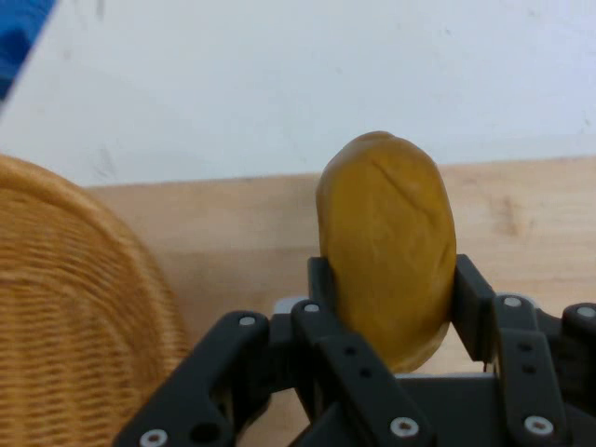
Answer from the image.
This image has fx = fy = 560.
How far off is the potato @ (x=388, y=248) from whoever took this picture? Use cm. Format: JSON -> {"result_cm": 18.1}
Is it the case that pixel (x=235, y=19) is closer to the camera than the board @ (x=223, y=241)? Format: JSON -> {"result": false}
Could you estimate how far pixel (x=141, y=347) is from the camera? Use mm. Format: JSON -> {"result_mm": 294}
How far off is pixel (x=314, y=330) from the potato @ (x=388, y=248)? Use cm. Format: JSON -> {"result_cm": 5.4}
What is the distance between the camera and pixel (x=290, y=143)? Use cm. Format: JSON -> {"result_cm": 34.8}
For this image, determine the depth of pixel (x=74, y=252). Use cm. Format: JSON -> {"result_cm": 30.0}
